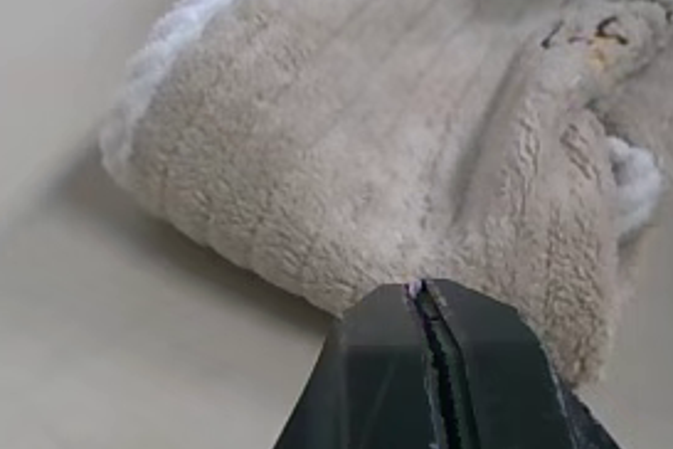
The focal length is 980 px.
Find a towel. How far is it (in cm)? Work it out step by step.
Location: (398, 92)
Edges: (186, 0), (667, 183)
Size in the image = sqrt((667 - 186)^2 + (183 - 0)^2) = 515 px
Actual size ≈ 10.8 cm
Distance = focal length * actual size / size in the image = 980 * 10.8 / 515 = 20.6 cm
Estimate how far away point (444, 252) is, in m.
0.176
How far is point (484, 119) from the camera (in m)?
0.203
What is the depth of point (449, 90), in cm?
21.3
